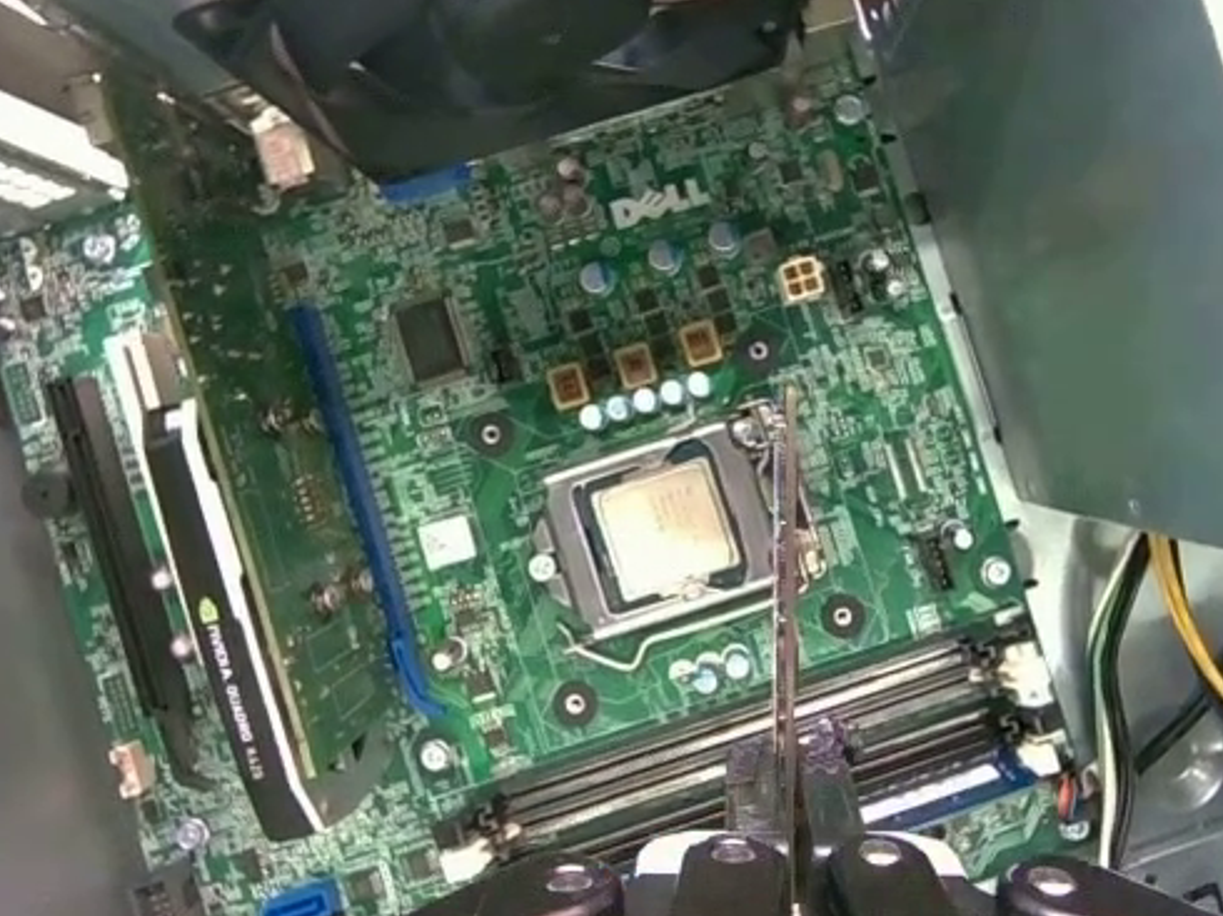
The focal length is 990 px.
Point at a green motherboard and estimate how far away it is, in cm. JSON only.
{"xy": [475, 410], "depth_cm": 26.6}
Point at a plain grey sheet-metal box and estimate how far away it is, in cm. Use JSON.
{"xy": [1204, 71], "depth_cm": 13.5}
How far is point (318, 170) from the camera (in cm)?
24.5
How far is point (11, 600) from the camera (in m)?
0.243
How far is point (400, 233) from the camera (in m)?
0.267
